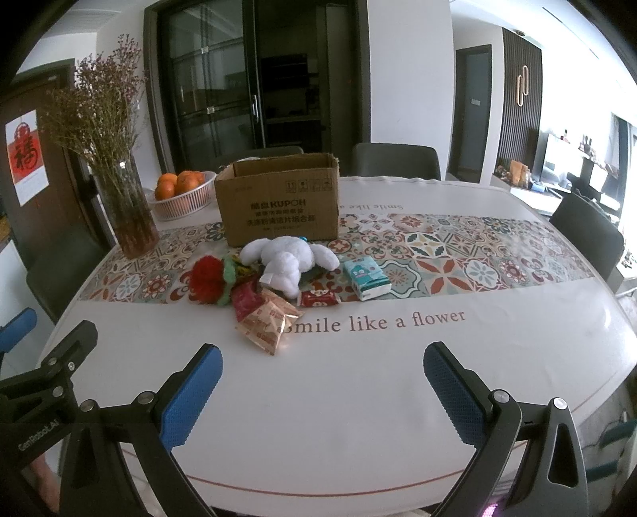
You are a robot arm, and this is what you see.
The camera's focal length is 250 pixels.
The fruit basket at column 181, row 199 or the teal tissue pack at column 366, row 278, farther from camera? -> fruit basket
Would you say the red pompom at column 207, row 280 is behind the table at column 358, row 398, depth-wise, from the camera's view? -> yep
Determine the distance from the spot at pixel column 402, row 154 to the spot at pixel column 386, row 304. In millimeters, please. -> 737
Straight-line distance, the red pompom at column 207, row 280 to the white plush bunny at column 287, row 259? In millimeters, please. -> 131
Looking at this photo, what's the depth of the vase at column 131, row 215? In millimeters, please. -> 452
